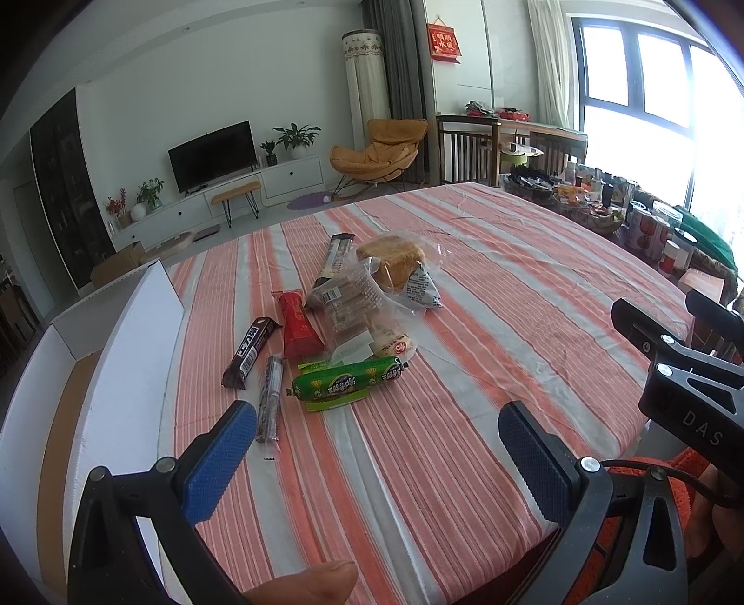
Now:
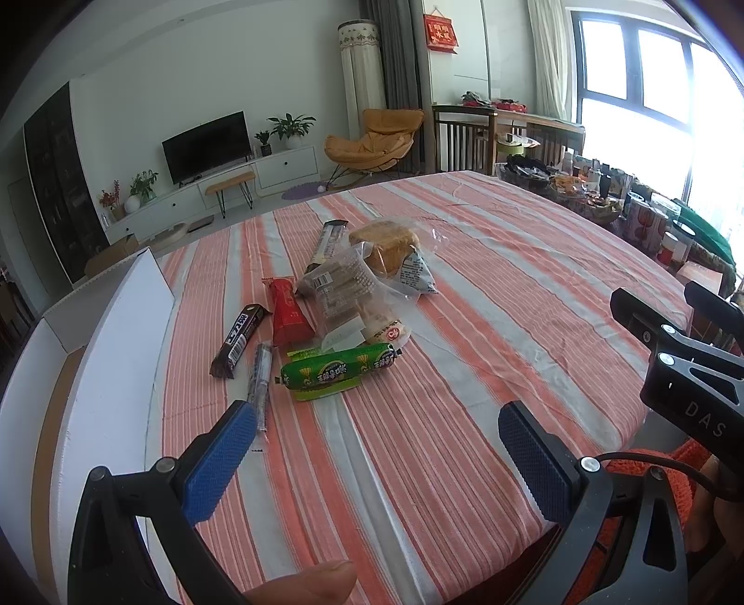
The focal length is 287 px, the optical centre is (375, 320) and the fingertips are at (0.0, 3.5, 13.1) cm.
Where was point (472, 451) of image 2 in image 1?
[475, 459]
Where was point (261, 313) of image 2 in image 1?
[271, 326]
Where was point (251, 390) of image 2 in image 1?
[262, 401]
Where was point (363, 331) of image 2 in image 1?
[371, 345]
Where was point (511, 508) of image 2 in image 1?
[512, 513]
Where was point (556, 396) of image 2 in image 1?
[557, 406]
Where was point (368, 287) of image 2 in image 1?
[376, 302]
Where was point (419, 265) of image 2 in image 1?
[424, 280]
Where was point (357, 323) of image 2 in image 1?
[365, 337]
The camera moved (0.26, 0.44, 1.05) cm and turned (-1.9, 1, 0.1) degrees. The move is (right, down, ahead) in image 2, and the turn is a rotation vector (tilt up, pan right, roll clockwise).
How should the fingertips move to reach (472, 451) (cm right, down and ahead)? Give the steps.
Match in image 1: (475, 459)
Lens distortion: too large to triangulate
Depth ≈ 18.8 cm
Right of the camera ≈ 7.1 cm
Down from the camera ≈ 9.7 cm
Offset = (right, down, depth) − fingertips = (7.1, 9.7, 18.8) − (0.0, 3.5, 13.1) = (7.1, 6.2, 5.7) cm
Would closing now pinch that exact spot? no
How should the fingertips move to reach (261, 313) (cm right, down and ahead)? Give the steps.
Match in image 1: (271, 326)
Lens distortion: small
With the camera's turn undone = (271, 326) rotated by (1.9, -1, -0.1) degrees = (265, 317)
Parallax in x = 265 − 261 = 4 px, too small to triangulate
Depth ≈ 31.5 cm
Right of the camera ≈ -13.3 cm
Down from the camera ≈ -0.7 cm
Offset = (right, down, depth) − fingertips = (-13.3, -0.7, 31.5) − (0.0, 3.5, 13.1) = (-13.3, -4.2, 18.4) cm
Would closing now pinch that exact spot? no
